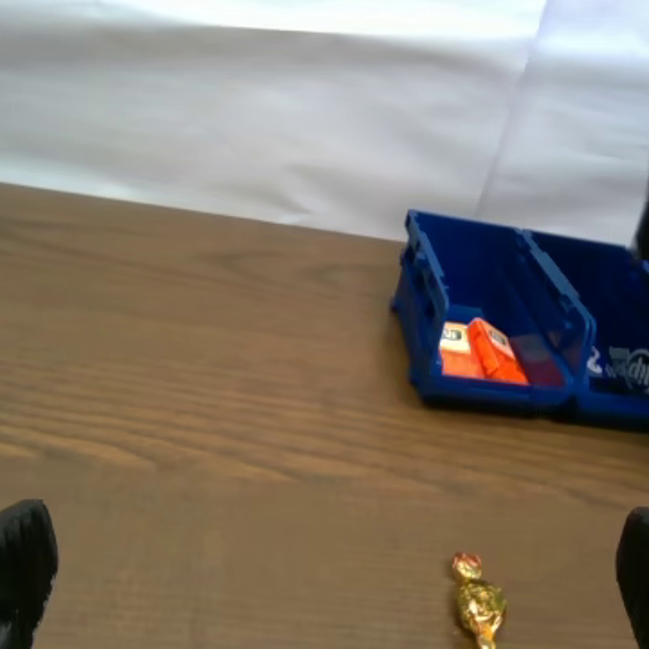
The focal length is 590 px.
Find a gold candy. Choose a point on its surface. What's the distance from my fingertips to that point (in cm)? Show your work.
Where the fingertips would meet: at (325, 542), depth ≈ 9.6 cm
Gold candy: at (478, 595), depth ≈ 26.9 cm
Forward = object depth − fingertip depth = 26.9 − 9.6 = 17.3 cm
Right of the fingertips ≈ 7.1 cm
Down from the fingertips ≈ 8.9 cm
Total distance = √(forward² + right² + down²) = √(17.3² + 7.1² + 8.9²) = 20.7 cm
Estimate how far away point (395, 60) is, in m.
0.525
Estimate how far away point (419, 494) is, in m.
0.334
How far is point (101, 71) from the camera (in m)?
0.529
